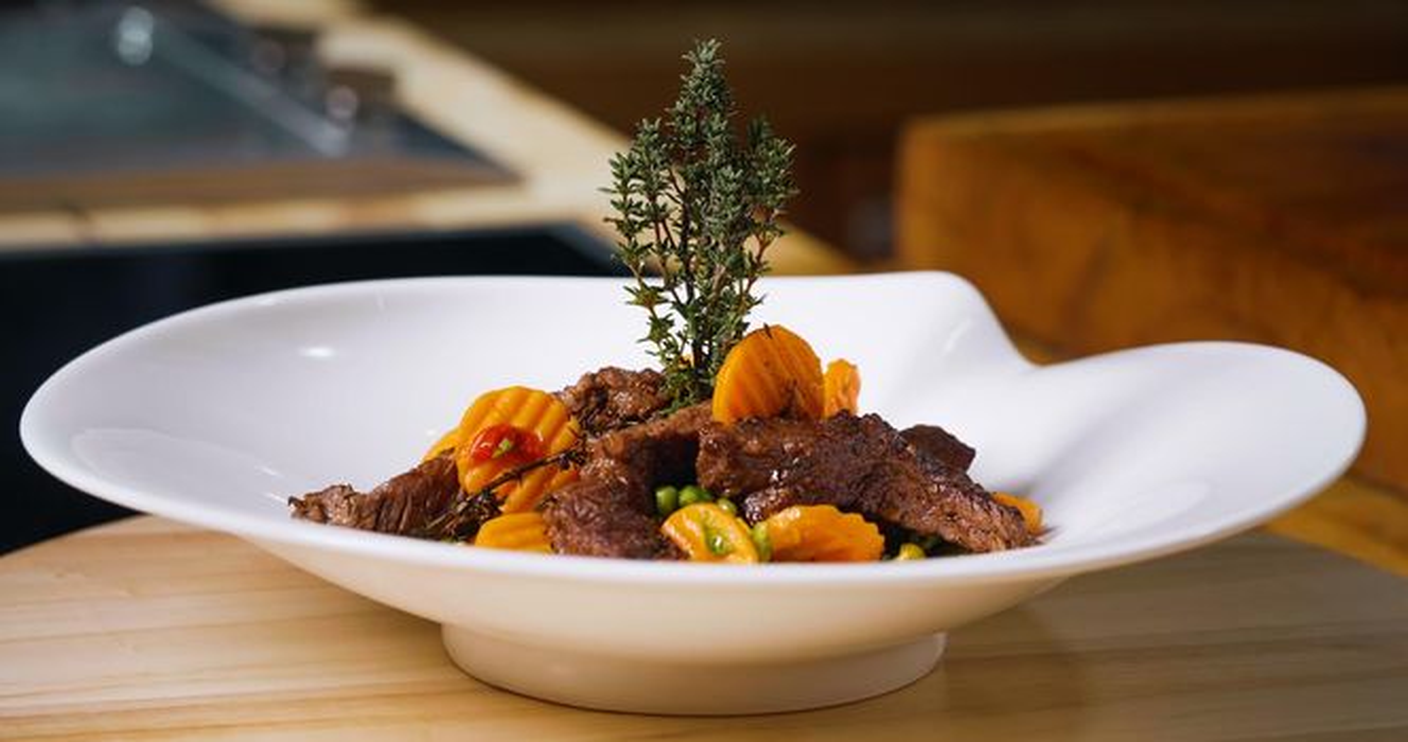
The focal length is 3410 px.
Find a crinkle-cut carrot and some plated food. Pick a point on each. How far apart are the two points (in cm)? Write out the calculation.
Crinkle-cut carrot: pixel (524, 444), depth ≈ 77.9 cm
Plated food: pixel (690, 450), depth ≈ 76.7 cm
Gap in the image plane ≈ 3.8 cm
Depth gap = 77.9 − 76.7 = 1.2 cm
Straight-line distance = √(gap in the image plane² + depth gap²) = √(3.8² + 1.2²) = 4.0 cm
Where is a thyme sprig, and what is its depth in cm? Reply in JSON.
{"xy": [696, 223], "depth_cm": 79.7}
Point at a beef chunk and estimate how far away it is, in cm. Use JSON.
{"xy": [851, 478], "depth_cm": 75.3}
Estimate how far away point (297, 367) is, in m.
0.873
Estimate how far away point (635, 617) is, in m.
0.694
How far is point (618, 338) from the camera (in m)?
0.899
